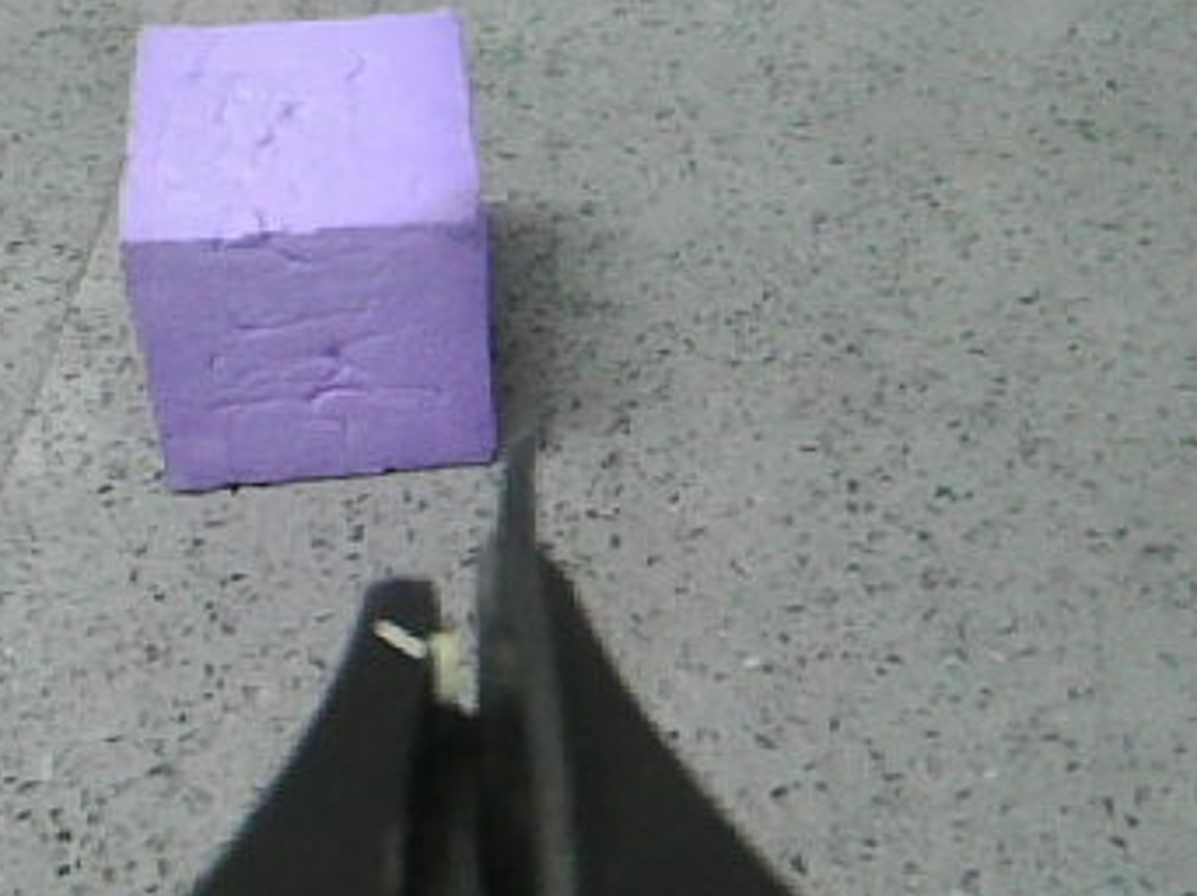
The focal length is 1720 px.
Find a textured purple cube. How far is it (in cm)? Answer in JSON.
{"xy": [306, 239], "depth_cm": 27.0}
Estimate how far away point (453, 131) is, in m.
0.286
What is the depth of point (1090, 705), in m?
0.265
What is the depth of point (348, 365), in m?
0.289
